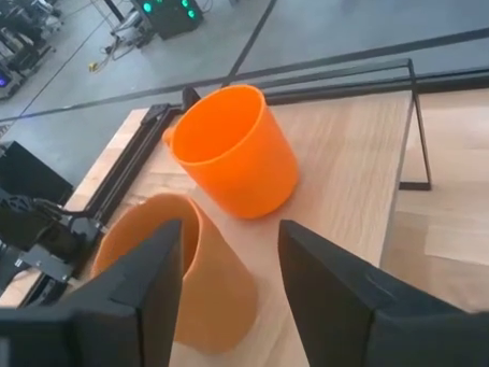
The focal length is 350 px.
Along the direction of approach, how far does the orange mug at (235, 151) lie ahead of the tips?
15.0 cm
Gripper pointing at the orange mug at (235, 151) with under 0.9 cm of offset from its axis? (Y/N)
N
